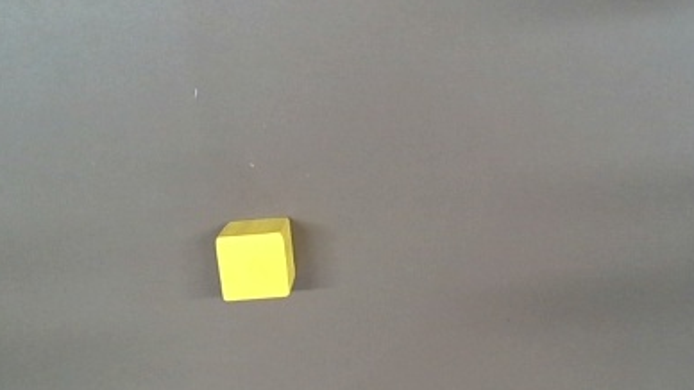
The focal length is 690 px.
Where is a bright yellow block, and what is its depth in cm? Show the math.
Location: (253, 249)
Endpoints: (252, 221), (258, 298)
Apparent size = √((258 − 252)² + (298 − 221)²) = 77 px
Physical size ≈ 5.7 cm
Distance from the camera = focal length × physical size / apparent size = 690 × 5.7 / 77 = 51.1 cm
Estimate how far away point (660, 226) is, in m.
0.543
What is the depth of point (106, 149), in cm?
52.7
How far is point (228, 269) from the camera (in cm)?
49.9
